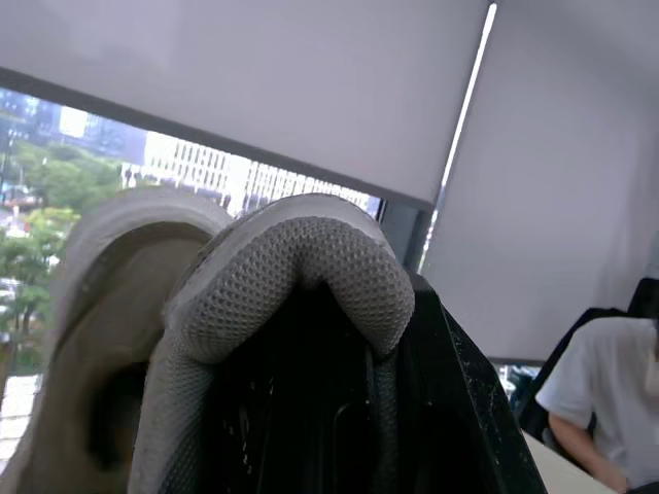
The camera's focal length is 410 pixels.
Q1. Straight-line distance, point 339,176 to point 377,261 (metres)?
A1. I'd say 0.991 m.

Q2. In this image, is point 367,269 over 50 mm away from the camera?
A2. Yes

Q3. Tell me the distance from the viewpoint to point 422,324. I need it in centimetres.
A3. 6.7 cm from the camera.

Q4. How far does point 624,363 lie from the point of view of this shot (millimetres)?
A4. The camera is 932 mm from point 624,363.

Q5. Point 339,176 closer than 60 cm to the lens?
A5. No

